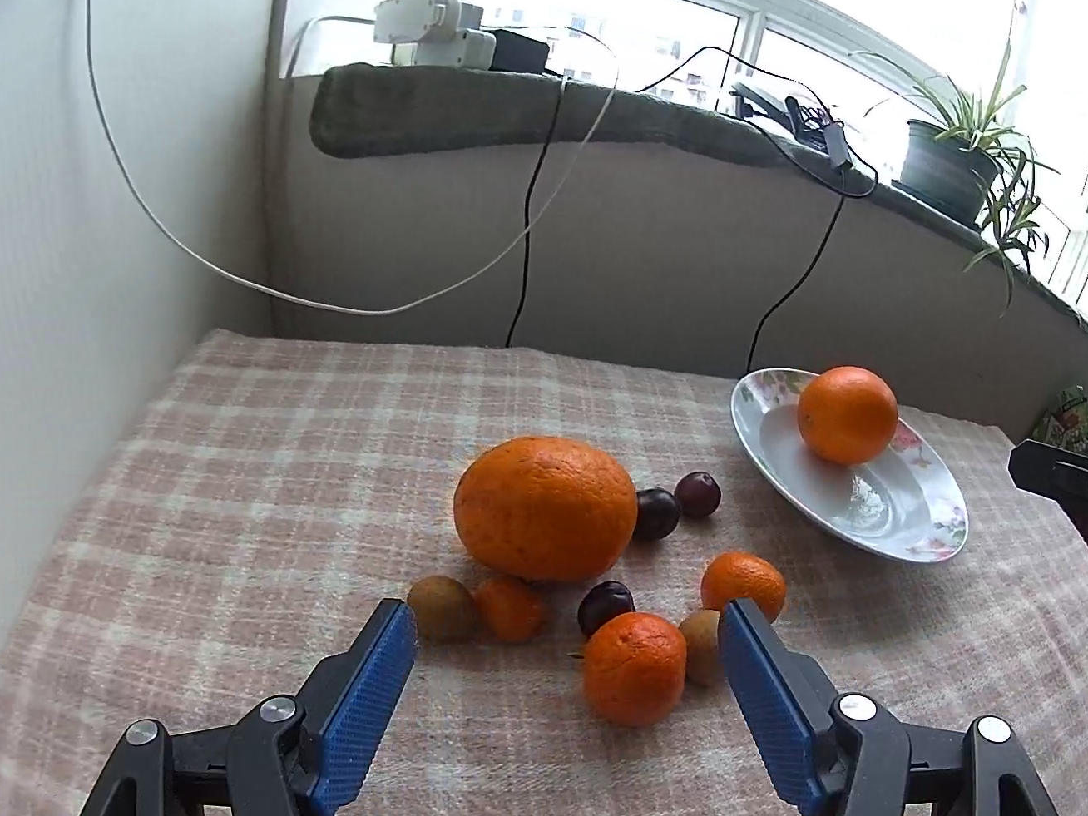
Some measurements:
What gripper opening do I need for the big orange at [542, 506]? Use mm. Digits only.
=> 69
